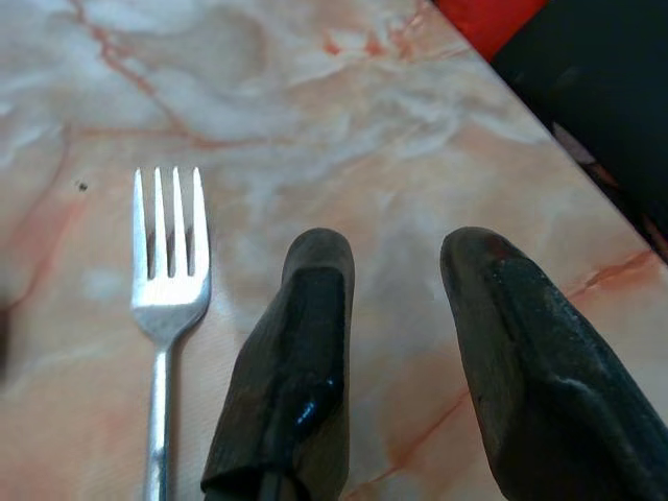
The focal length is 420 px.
The photo places the point at (419,351) at a depth of 13.2 centimeters.
The point at (200,329) has a depth from the camera of 12.6 centimeters.
The depth of the point at (419,149) is 18.3 centimeters.
The point at (528,239) lies at roughly 16.4 centimeters from the camera.
The camera is separated from the point at (405,275) by 14.7 centimeters.
